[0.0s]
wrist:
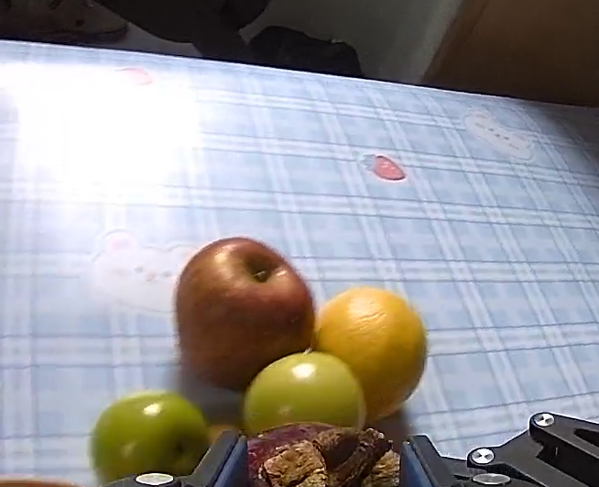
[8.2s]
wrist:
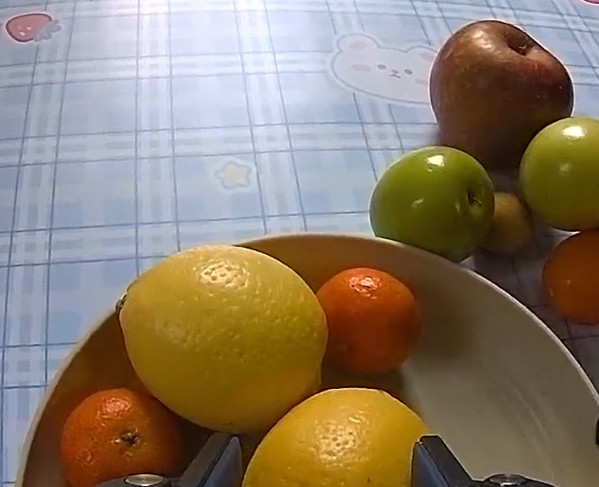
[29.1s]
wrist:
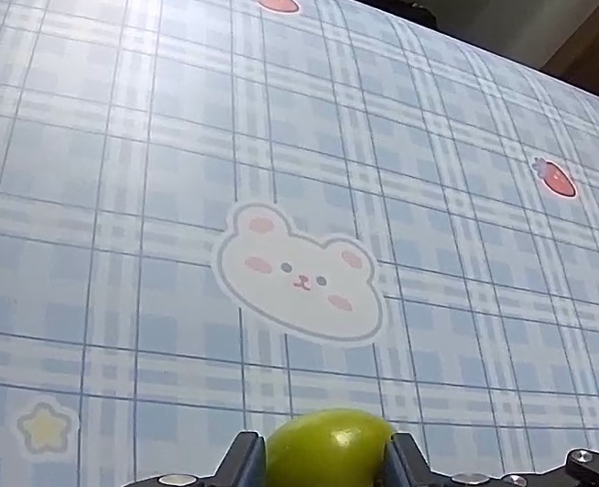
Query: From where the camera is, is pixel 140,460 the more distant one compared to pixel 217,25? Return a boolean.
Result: false
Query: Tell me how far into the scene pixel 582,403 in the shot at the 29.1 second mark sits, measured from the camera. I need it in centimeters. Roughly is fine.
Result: I'd estimate 28 centimeters.
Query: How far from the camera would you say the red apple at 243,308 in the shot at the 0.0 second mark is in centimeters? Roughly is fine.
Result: 28 centimeters.
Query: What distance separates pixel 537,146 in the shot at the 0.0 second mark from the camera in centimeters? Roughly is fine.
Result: It's roughly 55 centimeters from the lens.
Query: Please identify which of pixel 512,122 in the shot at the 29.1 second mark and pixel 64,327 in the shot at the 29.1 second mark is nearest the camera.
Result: Looks like pixel 64,327 in the shot at the 29.1 second mark.
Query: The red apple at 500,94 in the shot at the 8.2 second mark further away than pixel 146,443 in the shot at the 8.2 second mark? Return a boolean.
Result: true
